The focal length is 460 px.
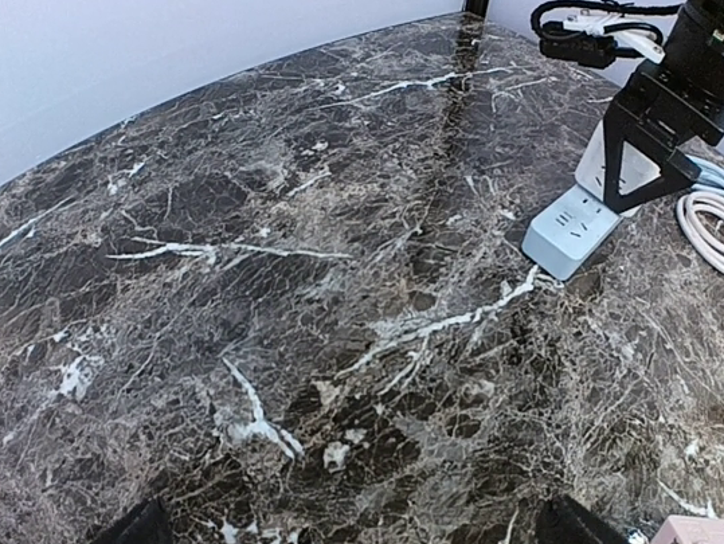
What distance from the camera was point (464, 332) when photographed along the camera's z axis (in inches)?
10.76

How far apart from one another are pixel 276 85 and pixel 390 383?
340mm

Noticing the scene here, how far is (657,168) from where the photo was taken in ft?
0.800

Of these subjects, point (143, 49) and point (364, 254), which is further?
point (143, 49)

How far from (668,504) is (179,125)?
48.1 cm

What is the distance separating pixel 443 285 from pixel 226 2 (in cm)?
38.0

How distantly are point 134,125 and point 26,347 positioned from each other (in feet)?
0.802

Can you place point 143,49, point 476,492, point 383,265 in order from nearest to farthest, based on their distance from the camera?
point 476,492 → point 383,265 → point 143,49

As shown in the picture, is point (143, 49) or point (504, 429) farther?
point (143, 49)

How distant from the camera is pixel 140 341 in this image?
0.251 m

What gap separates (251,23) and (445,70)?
0.229 m

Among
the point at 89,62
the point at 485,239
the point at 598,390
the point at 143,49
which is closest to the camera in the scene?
the point at 598,390

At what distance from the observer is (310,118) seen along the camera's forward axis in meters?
0.408

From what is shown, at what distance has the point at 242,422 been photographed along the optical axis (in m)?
0.227

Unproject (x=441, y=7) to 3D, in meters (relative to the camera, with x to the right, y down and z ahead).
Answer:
(0.131, -0.433, 0.665)

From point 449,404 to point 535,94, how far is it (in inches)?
15.84

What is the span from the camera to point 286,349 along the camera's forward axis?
25.7 centimetres

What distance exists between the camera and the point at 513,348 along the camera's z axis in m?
0.268

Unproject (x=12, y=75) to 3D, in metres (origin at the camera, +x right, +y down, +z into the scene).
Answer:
(-0.313, -0.181, 0.307)

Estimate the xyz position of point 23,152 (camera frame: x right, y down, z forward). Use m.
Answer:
(-0.330, -0.120, 0.356)

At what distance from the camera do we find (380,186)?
13.91 inches

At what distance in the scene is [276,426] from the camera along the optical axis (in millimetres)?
227

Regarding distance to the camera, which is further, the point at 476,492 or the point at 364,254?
the point at 364,254
